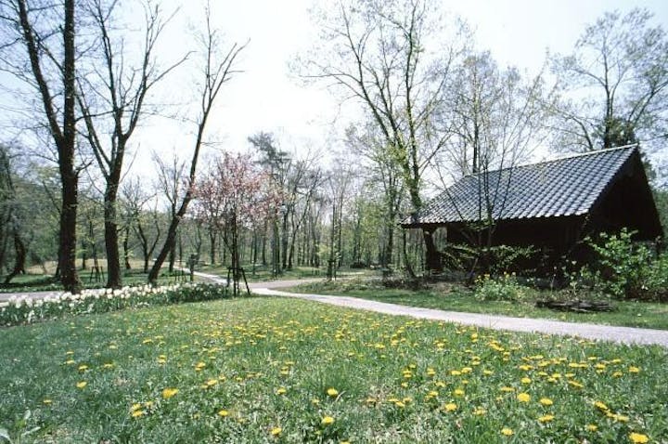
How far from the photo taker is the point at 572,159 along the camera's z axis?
15820mm

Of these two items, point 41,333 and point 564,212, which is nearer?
point 41,333

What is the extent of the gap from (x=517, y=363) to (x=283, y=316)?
4.99 m

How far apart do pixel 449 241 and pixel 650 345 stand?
12475mm

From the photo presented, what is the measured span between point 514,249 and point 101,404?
46.0ft

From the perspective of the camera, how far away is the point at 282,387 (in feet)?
11.2

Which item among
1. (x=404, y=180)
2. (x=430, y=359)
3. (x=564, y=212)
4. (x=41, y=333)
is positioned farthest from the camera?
(x=404, y=180)

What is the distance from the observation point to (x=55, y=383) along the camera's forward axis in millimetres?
4008

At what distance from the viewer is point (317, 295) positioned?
49.4 feet

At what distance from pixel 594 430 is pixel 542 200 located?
1275 cm

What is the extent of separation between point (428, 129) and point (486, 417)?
49.6 feet

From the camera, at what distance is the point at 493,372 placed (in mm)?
3828

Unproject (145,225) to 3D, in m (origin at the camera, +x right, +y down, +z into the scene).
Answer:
(-20.43, 0.35, 41.69)

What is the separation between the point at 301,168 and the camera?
4119cm

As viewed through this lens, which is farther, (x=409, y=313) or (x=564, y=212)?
(x=564, y=212)

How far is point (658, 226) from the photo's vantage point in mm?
16125

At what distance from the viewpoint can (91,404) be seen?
3428 millimetres

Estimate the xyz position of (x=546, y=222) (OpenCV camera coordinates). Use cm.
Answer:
(794, 2, 1436)

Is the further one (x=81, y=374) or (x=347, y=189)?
(x=347, y=189)

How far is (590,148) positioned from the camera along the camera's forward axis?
85.5 ft

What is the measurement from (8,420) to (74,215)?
1197cm

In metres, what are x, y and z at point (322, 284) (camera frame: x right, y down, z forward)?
(-0.57, 3.06, 18.81)

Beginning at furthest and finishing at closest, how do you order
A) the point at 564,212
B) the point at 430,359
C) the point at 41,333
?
the point at 564,212 → the point at 41,333 → the point at 430,359
